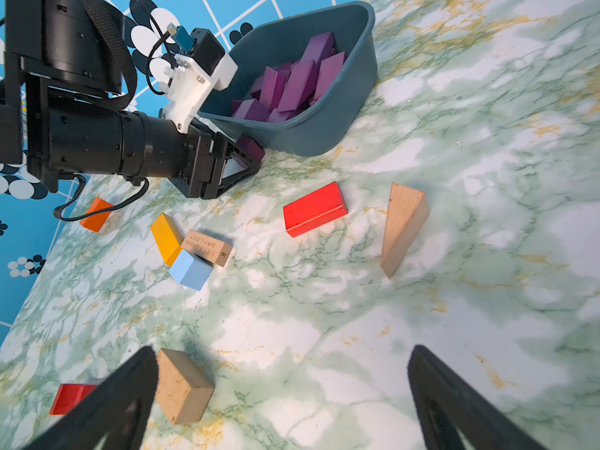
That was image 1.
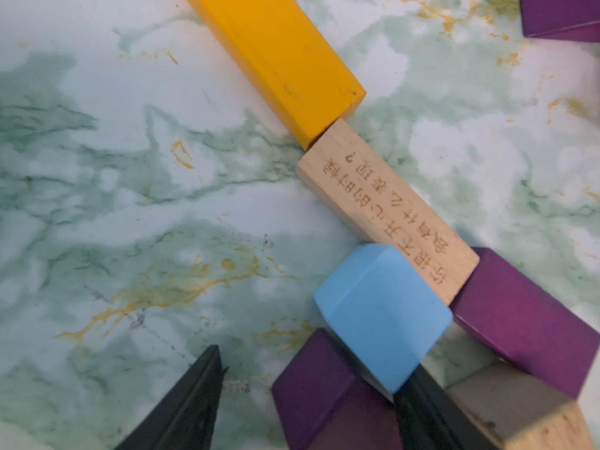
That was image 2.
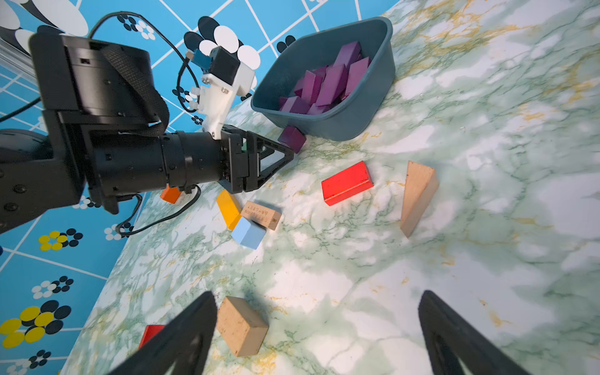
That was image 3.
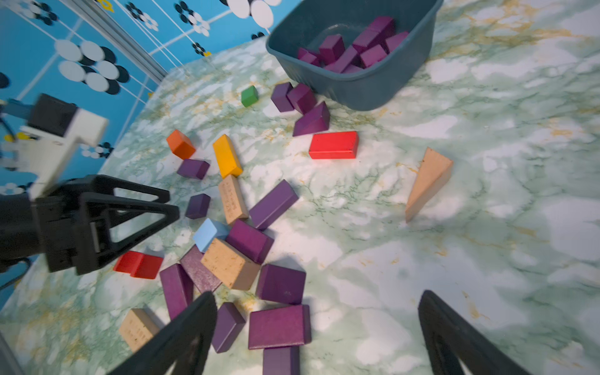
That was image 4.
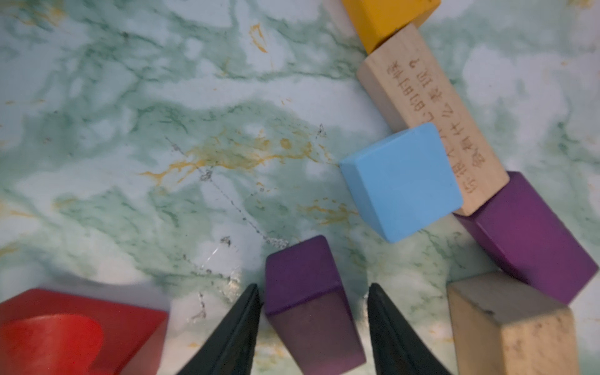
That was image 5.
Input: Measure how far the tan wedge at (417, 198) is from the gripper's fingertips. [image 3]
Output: 132 millimetres.
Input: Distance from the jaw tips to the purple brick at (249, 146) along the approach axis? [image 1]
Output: 267 millimetres.
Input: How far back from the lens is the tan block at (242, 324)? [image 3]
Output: 220 millimetres.
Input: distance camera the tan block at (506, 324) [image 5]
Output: 78 millimetres.
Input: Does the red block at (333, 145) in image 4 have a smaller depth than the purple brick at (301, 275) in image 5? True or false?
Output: False.
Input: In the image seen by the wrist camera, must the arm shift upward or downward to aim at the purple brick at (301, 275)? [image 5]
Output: Up.
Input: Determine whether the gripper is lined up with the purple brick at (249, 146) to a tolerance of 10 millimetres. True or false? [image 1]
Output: False.
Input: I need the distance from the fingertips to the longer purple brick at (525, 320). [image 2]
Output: 89 millimetres.
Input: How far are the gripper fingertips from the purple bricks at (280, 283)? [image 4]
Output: 118 millimetres.
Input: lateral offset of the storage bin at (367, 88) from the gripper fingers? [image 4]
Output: Right: 62 millimetres.
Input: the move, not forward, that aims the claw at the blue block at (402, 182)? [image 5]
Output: Right: 35 millimetres, up: 50 millimetres.
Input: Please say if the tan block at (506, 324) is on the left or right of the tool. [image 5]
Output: Right.
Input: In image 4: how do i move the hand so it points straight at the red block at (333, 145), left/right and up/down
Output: Right: 25 millimetres, up: 12 millimetres.
